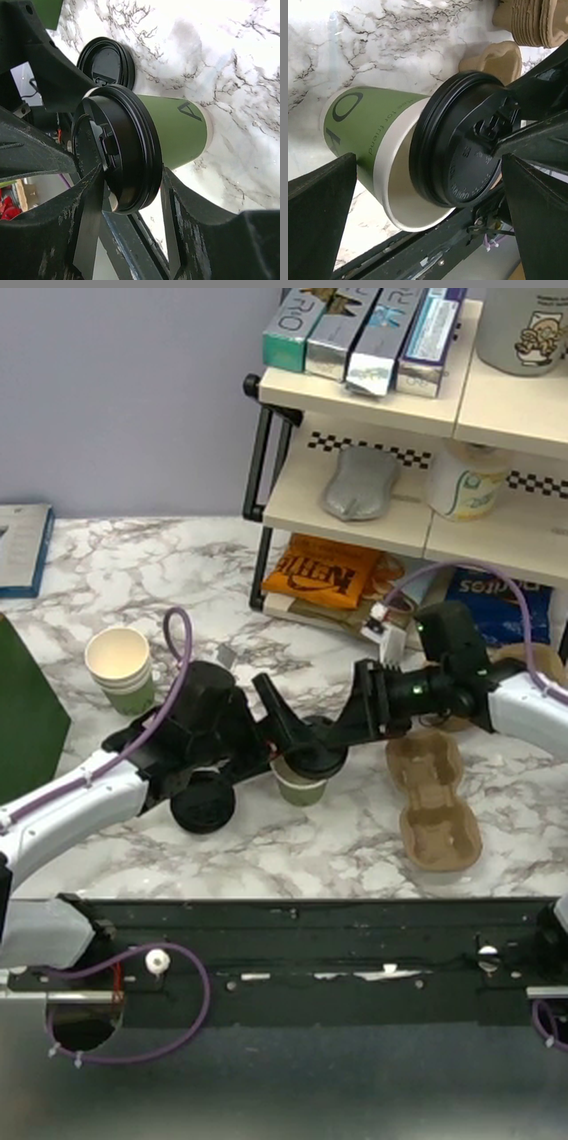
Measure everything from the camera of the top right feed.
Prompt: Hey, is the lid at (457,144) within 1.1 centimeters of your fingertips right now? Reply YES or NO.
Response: NO

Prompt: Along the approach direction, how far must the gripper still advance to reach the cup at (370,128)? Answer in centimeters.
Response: 1.2 centimeters

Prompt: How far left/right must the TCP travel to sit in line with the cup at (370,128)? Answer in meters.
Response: 0.033 meters to the left

